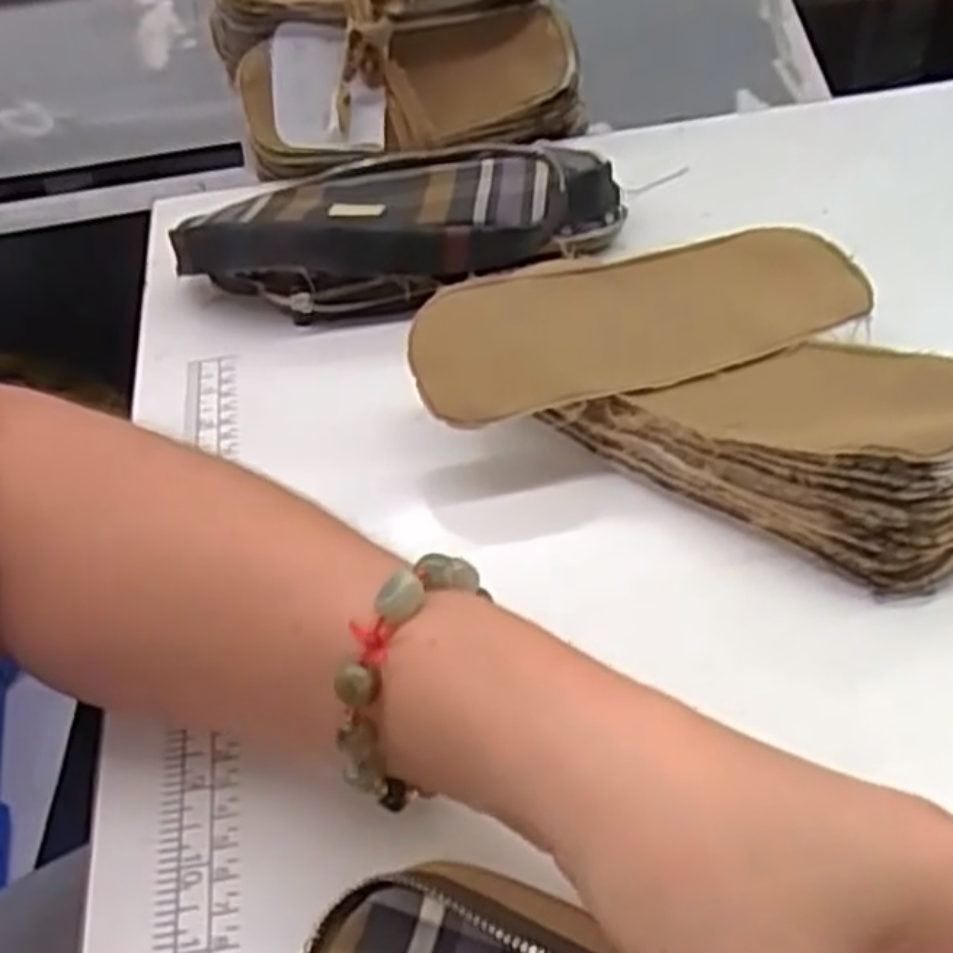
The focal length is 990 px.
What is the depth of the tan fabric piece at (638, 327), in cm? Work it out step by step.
Edge pixels: (410, 372), (866, 276)
Physical span ≈ 18.9 cm
Span in the image = √((866 − 410)² + (372 − 276)²) = 466 px
Depth = focal length × physical span ÷ span in the image = 990 × 18.9 ÷ 466 = 40.2 cm
